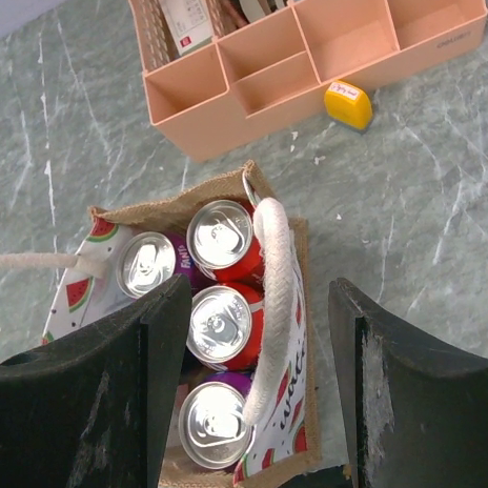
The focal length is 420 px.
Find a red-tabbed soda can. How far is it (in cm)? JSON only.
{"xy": [226, 318], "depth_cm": 29.1}
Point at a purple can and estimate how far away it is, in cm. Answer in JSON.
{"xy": [154, 255], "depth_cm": 32.2}
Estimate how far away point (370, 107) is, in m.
0.400
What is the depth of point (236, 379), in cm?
28.5
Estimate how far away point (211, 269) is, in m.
0.307
